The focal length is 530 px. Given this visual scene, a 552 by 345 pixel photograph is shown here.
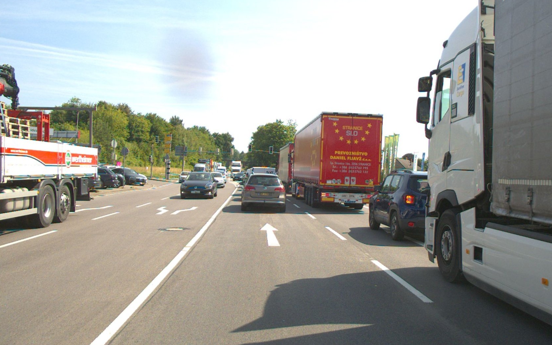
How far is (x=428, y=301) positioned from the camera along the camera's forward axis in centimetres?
652

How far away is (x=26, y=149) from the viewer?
12532 mm

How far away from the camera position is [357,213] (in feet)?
69.5

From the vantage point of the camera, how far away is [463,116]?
7386 mm

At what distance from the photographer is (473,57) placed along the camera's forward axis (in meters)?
7.15

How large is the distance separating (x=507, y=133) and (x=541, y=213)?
3.56ft

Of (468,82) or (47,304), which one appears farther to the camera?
(468,82)

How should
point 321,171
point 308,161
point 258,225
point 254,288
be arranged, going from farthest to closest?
1. point 308,161
2. point 321,171
3. point 258,225
4. point 254,288

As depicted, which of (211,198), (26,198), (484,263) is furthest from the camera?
(211,198)

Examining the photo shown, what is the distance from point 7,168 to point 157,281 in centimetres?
668

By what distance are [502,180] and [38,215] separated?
12076 millimetres

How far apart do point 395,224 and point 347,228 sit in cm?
229

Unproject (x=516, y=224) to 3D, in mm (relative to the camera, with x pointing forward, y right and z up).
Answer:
(6611, 3015, -623)

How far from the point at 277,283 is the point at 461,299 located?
2.42m

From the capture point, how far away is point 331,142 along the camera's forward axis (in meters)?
22.1

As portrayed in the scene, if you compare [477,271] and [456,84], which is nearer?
[477,271]

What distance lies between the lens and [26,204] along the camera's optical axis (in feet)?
42.0

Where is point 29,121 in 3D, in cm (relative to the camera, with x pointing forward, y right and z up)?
(1633, -749, 148)

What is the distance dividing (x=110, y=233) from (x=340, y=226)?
6400 mm

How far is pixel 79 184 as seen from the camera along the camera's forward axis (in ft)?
54.8

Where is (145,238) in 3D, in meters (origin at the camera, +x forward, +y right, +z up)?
(12.07, -2.95, -1.42)

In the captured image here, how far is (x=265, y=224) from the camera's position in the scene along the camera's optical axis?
15298mm

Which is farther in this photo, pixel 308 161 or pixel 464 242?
pixel 308 161
